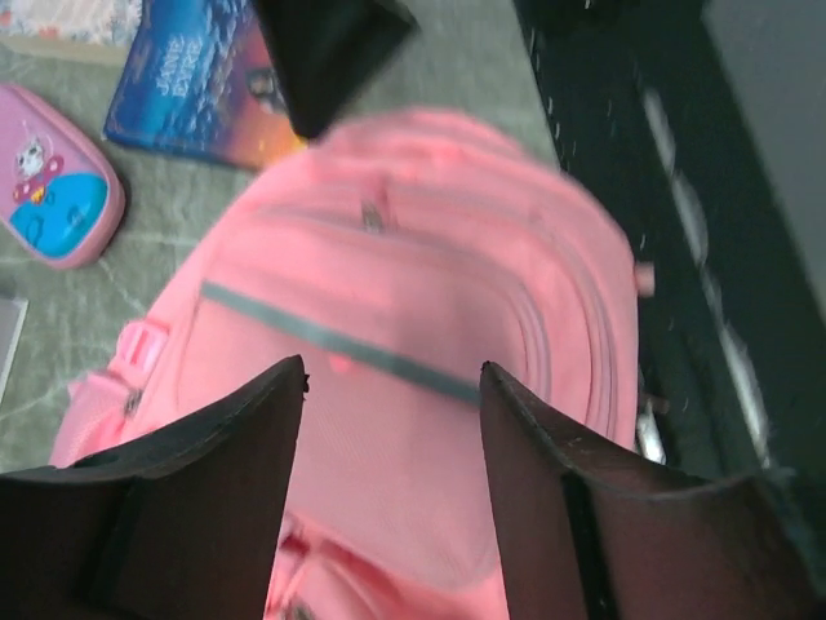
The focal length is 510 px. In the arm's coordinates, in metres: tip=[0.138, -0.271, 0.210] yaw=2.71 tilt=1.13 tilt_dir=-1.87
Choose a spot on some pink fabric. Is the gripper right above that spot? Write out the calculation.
Pink fabric: pixel (492, 261)
Spot straight below the gripper: (453, 396)
Offset right in the picture ≈ 0.020 m
Offset up in the picture ≈ 0.066 m
Picture right, in the arm's axes = (cos(yaw), sin(yaw)) = (cos(2.71), sin(2.71)) = (-0.908, 0.418)
Picture up, in the arm's axes = (-sin(yaw), cos(yaw)) = (-0.418, -0.908)
Move = offset right × picture right + offset up × picture up = 0.020 × (-0.908, 0.418) + 0.066 × (-0.418, -0.908) = (-0.046, -0.052) m
New position = tip + move = (0.138, -0.271) + (-0.046, -0.052) = (0.092, -0.323) m
Length of the move = √((-0.046)² + (-0.052)²) = 0.069 m
Lined up (within 0.02 m)? 0.069 ≥ 0.02, so no
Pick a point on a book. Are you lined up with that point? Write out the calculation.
Book: pixel (199, 93)
Spot straight below the gripper: (453, 396)
Offset right in the picture ≈ -0.225 m
Offset up in the picture ≈ 0.253 m
Picture right, in the arm's axes = (cos(yaw), sin(yaw)) = (cos(2.71), sin(2.71)) = (-0.908, 0.418)
Picture up, in the arm's axes = (-sin(yaw), cos(yaw)) = (-0.418, -0.908)
Move = offset right × picture right + offset up × picture up = -0.225 × (-0.908, 0.418) + 0.253 × (-0.418, -0.908) = (0.099, -0.324) m
New position = tip + move = (0.138, -0.271) + (0.099, -0.324) = (0.237, -0.595) m
Length of the move = √(0.099² + (-0.324)²) = 0.339 m
Lined up (within 0.02 m)? 0.339 ≥ 0.02, so no
